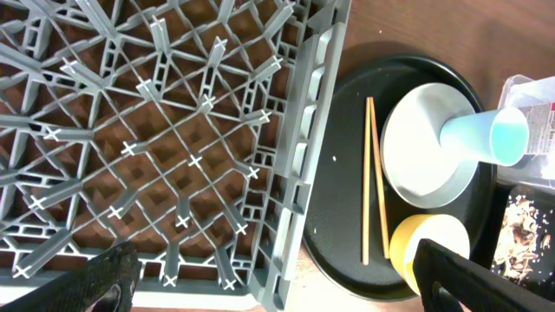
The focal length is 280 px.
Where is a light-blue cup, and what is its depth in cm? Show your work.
Position in the image: (484, 137)
Edge pixels: (484, 112), (484, 161)
Apparent size = 161 − 112 = 49 px
Physical size ≈ 6.9 cm
Depth = focal length × physical size ÷ apparent size = 280 × 6.9 ÷ 49 = 39.4 cm
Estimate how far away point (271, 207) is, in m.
0.352
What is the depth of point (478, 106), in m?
0.441
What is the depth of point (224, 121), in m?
0.333
